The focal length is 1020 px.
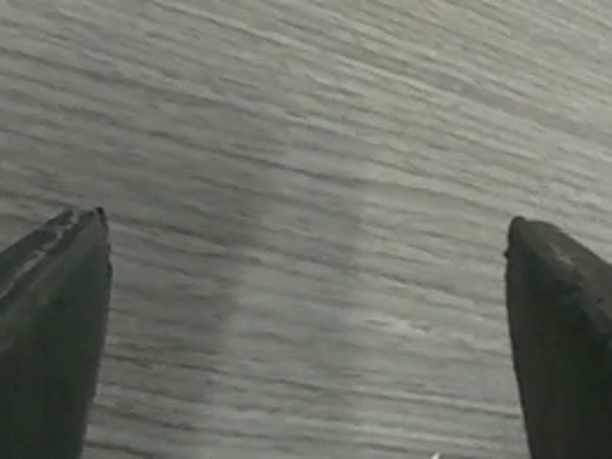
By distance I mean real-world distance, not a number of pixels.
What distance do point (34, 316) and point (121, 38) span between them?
6.9cm

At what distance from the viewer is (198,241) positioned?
0.18 meters

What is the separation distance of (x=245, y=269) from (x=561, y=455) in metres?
0.07

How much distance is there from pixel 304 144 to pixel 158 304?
40 mm

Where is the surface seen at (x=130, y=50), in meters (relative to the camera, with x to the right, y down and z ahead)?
(-0.030, -0.030, 0.171)

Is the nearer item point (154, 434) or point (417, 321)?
point (154, 434)

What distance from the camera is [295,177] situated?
0.612 feet

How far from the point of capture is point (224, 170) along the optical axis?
0.588ft

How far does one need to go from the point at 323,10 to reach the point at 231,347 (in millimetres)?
65

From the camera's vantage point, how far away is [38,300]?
0.382ft

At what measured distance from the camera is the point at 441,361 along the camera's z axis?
0.20 meters

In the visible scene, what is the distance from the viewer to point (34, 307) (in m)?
0.12

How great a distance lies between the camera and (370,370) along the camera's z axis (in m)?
0.19

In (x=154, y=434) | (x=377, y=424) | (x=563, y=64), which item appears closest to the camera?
(x=154, y=434)

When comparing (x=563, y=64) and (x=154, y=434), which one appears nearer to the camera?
(x=154, y=434)

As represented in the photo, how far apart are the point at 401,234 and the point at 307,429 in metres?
0.04

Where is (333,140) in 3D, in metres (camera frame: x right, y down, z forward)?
(0.005, -0.017, 0.191)

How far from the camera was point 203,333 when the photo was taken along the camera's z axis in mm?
176

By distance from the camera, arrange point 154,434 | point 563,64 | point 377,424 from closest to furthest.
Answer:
point 154,434 < point 377,424 < point 563,64

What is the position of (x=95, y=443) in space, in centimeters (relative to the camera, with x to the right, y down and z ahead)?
(-3.3, 3.3, 16.6)

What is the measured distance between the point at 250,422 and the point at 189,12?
2.83 inches

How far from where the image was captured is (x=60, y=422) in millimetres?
128
